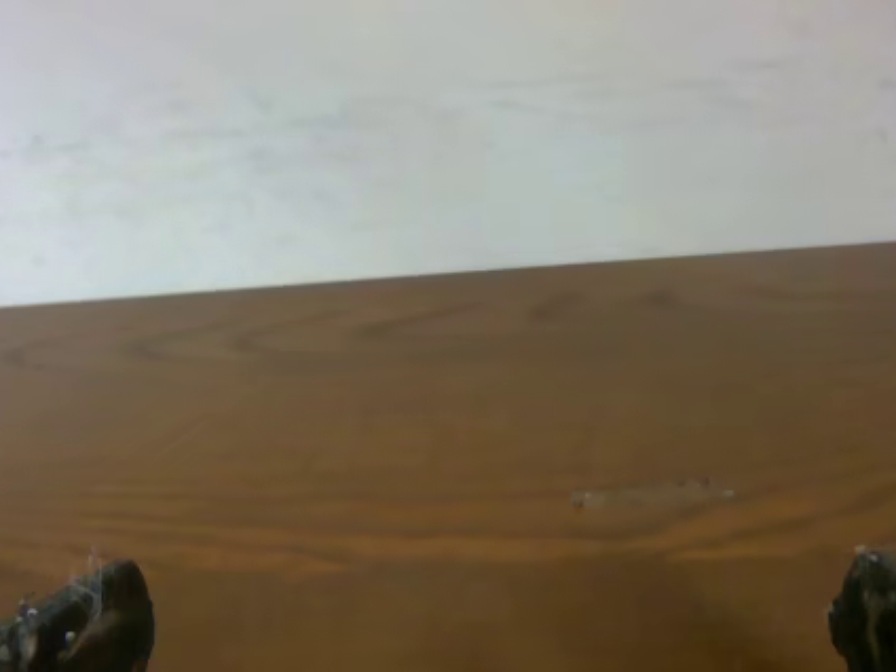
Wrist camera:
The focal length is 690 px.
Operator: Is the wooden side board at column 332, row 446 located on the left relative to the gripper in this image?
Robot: Yes.
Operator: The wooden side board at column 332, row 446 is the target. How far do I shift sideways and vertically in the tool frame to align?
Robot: Move 9.1 centimetres to the left and 14.0 centimetres down.
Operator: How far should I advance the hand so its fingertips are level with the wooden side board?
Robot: Around 28.8 centimetres to go.
